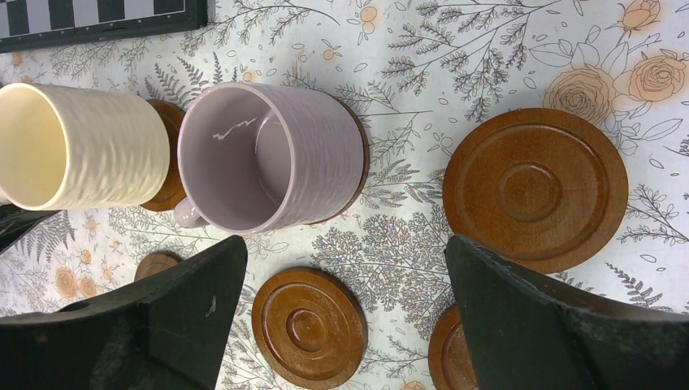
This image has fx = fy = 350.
- The coaster @ (535, 184) sits toward which compass direction, east or west, if this photo was taken with the camera level and looking north?
- east
- In the picture, is moving to the coaster @ (535, 184) from the centre a move away from or towards the right edge?
- towards
- Relative to the white mug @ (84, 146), is the camera's pointing error a leftward one?
- no
- Would nudging the white mug a little to the right in the camera's view make the gap between the white mug and the gripper smaller or larger?
- smaller
